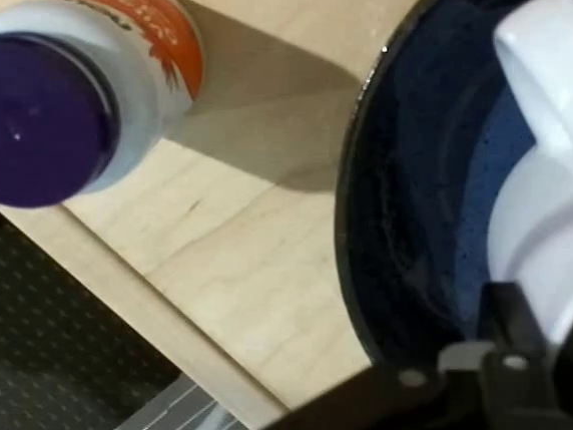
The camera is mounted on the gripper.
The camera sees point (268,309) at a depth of twelve inches.
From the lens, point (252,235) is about twelve inches away.
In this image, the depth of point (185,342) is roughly thirteen inches.
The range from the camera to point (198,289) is twelve inches.
